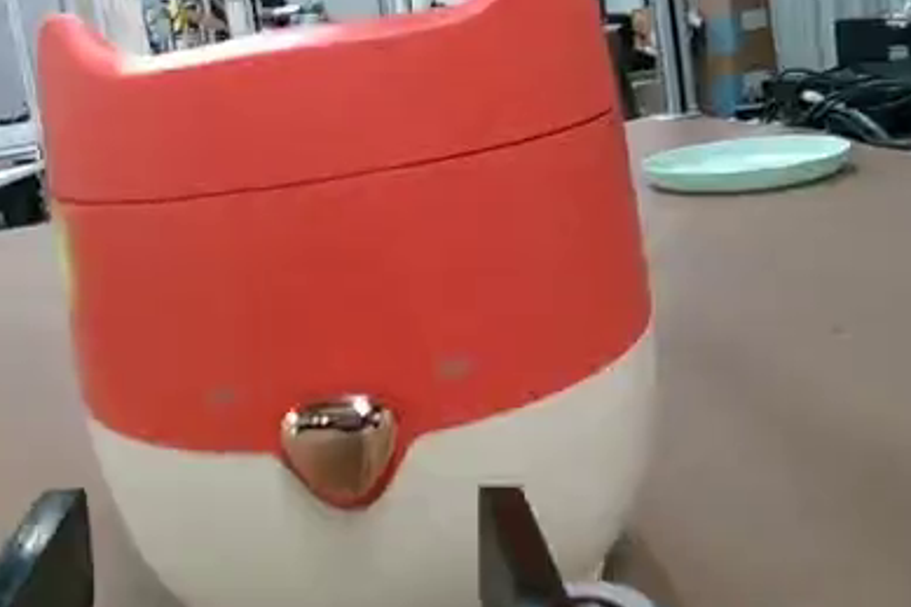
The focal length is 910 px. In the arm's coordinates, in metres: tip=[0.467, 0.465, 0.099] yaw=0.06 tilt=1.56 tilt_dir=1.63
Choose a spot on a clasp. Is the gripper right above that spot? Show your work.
Clasp: pixel (338, 448)
Going straight down, the gripper lands: below the image
Offset right in the image ≈ 0.007 m
Offset up in the image ≈ 0.046 m
Image right, in the arm's axes = (cos(yaw), sin(yaw)) = (cos(0.06), sin(0.06)) = (0.998, 0.060)
Image up, in the arm's axes = (-sin(yaw), cos(yaw)) = (-0.060, 0.998)
Move = offset right * image right + offset up * image up = 0.007 * (0.998, 0.060) + 0.046 * (-0.060, 0.998) = (0.004, 0.046) m
New position = tip + move = (0.467, 0.465) + (0.004, 0.046) = (0.471, 0.511) m
Distance to move = sqrt(0.004^2 + 0.046^2) = 0.046 m
Lined up (within 0.02 m)? 0.046 >= 0.02, so no
